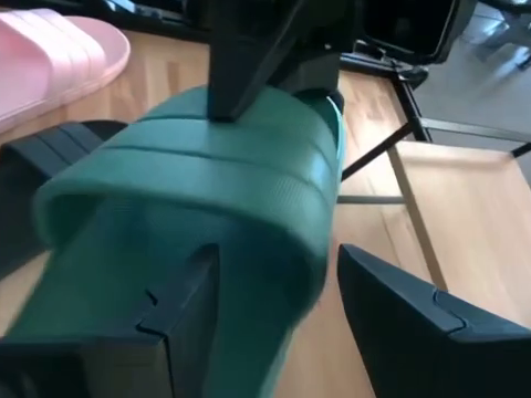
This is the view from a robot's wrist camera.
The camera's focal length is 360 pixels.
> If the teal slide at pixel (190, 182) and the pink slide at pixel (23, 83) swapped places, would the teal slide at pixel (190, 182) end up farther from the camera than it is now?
yes
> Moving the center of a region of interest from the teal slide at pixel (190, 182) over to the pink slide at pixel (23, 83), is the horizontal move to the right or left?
left
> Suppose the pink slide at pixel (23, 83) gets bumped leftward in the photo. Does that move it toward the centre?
no
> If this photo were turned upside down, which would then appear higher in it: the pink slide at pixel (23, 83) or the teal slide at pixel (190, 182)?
the teal slide
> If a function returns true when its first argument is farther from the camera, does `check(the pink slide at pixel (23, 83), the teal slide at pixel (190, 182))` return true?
yes
